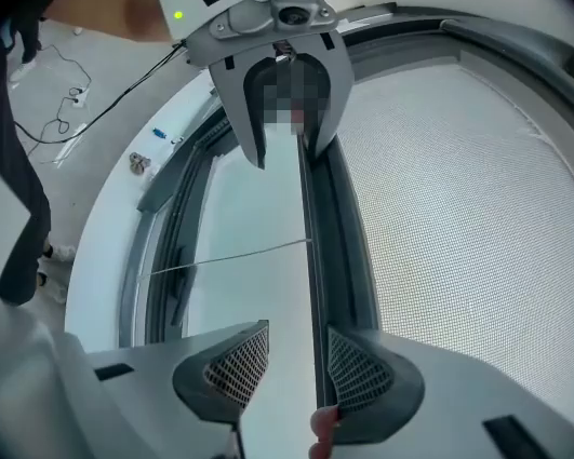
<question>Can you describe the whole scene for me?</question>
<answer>A gripper with dark, textured finger pads is positioned over a dark frame on a white surface, with a pale mesh panel on the right. Another gripper-like device with a small green light is at the top, partly pixelated. On the left, someone's dark clothing and light shoes are visible, along with cables on the grey floor.</answer>
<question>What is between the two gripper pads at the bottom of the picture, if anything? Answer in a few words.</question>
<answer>Part of a dark frame strip</answer>
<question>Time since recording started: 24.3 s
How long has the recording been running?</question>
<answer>The recording has been running for 24.3 s.</answer>
<question>Camera-to-bar at column 310, row 247 range? (in cm) Return JSON.</question>
<answer>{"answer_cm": 11.6}</answer>
<question>Straight-line distance, the bar at column 310, row 247 to the surface at column 358, row 229? (in cm) Return JSON.</question>
<answer>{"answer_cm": 3.7}</answer>
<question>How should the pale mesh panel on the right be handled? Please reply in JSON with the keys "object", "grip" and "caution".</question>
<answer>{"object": "pale mesh panel", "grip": "hold it by the firm edge rather than the mesh", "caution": "avoid poking or pressing hard on the mesh, as it could tear or stretch"}</answer>
